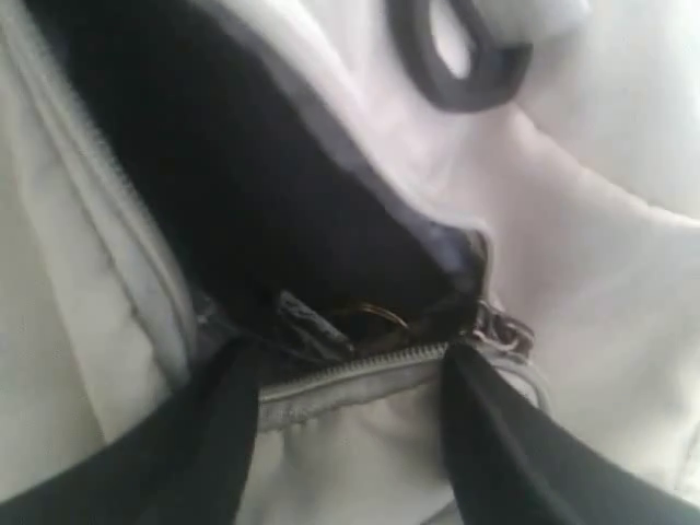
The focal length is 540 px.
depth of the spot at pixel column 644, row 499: 7 centimeters
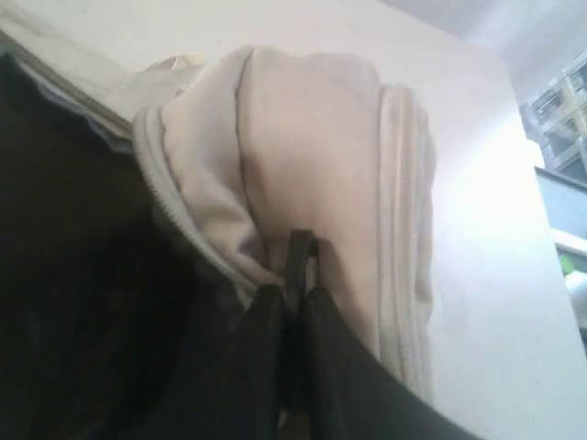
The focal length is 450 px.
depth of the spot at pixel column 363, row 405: 7 centimeters
